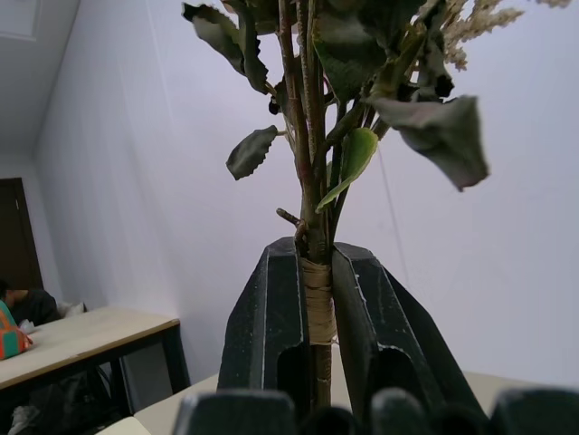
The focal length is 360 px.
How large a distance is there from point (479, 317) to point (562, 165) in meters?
0.240

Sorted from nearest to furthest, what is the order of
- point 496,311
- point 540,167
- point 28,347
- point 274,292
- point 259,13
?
point 274,292
point 259,13
point 540,167
point 496,311
point 28,347

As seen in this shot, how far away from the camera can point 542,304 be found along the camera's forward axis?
0.470 m

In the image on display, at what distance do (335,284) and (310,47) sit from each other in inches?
2.33

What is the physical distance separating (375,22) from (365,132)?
25 mm

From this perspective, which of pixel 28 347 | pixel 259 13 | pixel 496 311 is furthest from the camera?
pixel 28 347

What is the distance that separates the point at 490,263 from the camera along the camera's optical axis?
0.508 meters

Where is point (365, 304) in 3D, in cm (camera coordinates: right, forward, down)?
(1.5, 6.7, 1.6)

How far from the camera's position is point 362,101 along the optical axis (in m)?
0.088

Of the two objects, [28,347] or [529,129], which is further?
[28,347]

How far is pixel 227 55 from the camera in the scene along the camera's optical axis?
102mm

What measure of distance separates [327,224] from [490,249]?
1.633ft

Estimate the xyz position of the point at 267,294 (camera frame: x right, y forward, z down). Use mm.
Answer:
(-3, 68, 15)

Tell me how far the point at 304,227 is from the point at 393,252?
21.95 inches

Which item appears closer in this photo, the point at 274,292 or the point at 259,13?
the point at 274,292

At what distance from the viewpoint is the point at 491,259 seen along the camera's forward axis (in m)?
0.506

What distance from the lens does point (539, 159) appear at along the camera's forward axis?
1.469 feet

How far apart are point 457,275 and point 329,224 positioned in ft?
1.712

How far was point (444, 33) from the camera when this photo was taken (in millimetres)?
93

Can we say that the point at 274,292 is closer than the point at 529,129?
Yes

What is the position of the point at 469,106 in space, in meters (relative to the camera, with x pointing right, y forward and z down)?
(0.041, 0.080, -0.025)

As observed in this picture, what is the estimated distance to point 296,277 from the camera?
73 millimetres

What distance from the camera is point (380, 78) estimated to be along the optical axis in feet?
0.283
